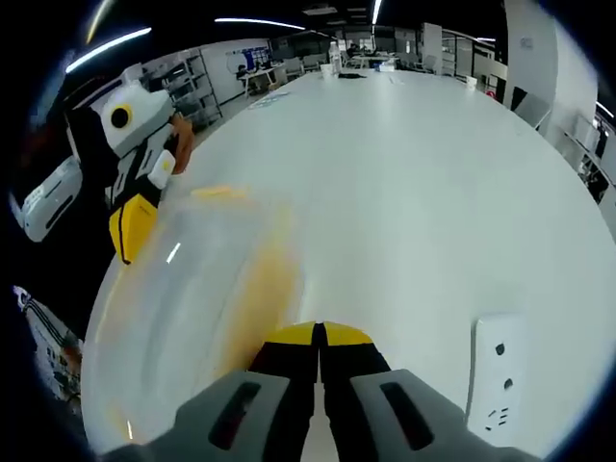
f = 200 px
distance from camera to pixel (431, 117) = 40.3 centimeters
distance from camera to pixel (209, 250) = 21.3 centimeters
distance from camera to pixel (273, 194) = 25.9 centimeters
